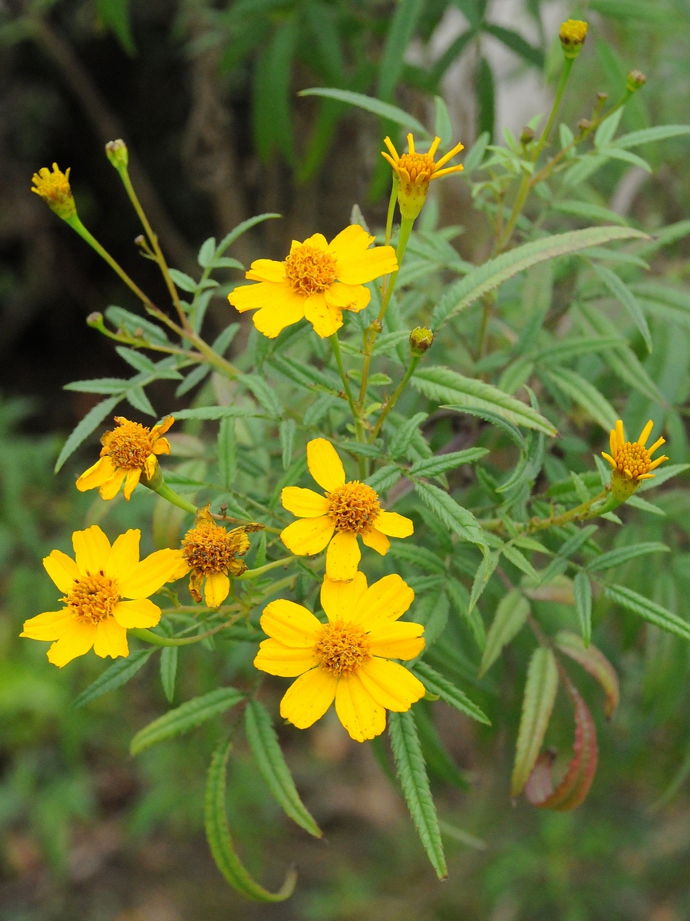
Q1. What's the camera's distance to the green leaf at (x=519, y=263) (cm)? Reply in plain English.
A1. I'd estimate 27.4 cm.

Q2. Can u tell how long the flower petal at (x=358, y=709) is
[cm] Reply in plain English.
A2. Roughly 1.4 cm.

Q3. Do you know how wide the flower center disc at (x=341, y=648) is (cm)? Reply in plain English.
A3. About 1.1 cm, judging by the image.

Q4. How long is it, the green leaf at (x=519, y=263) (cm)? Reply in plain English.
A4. 4.9 cm end to end.

